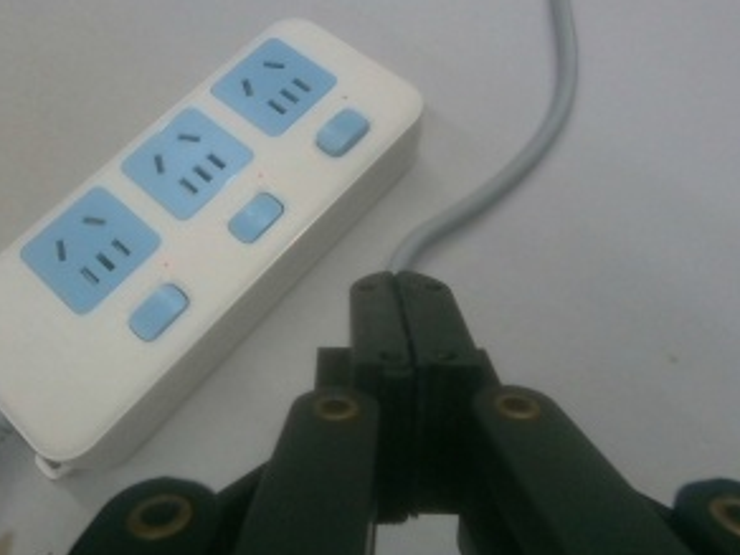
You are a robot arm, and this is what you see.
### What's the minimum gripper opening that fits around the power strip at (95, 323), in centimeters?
around 7.2 centimeters

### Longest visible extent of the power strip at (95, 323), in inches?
around 6.4 inches

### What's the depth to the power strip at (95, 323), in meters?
around 0.163 meters

